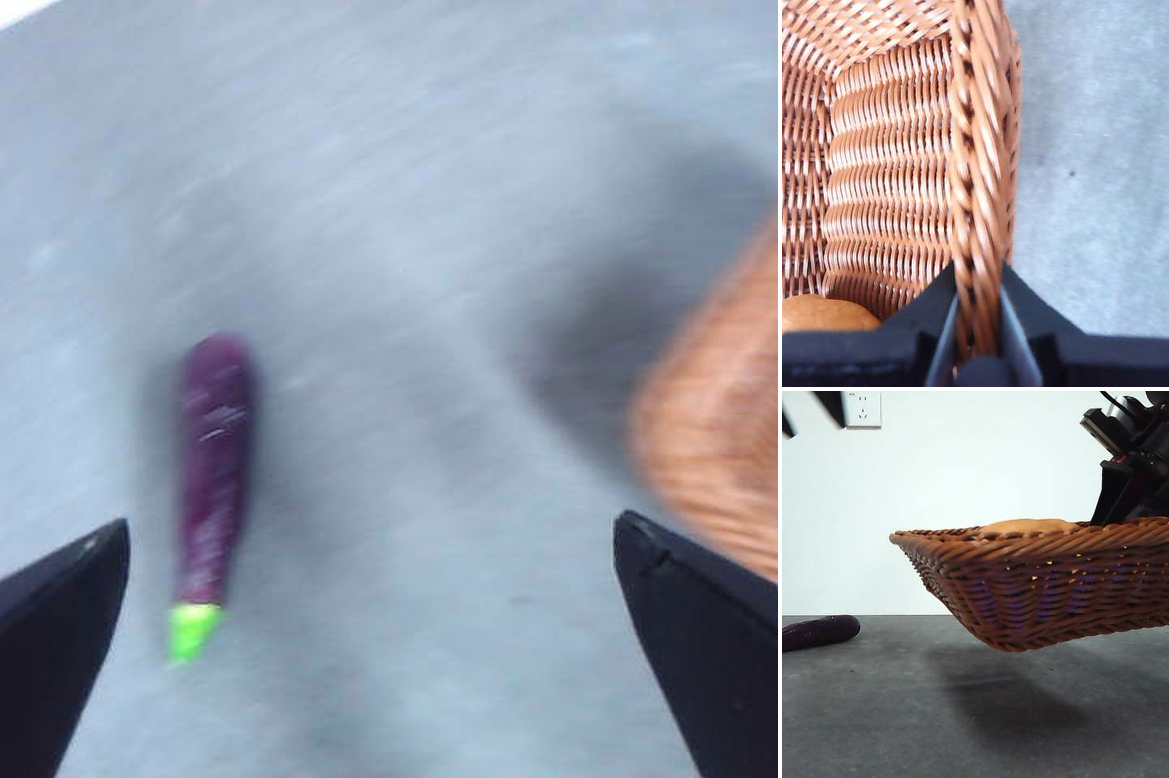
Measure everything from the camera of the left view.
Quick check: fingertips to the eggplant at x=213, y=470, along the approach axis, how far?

228 millimeters ahead.

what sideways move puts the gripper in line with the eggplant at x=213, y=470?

My estimate is 84 millimeters to the left.

